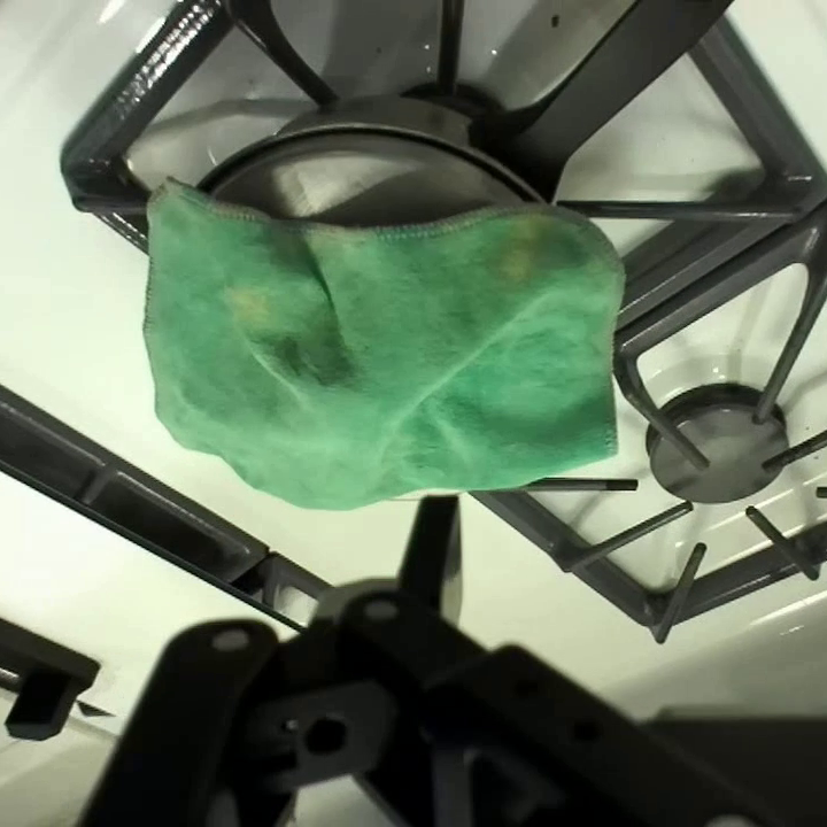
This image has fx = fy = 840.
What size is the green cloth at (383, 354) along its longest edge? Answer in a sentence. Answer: It comes to about 17 cm.
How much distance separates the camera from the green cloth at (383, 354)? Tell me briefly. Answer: Looks like 28 cm.
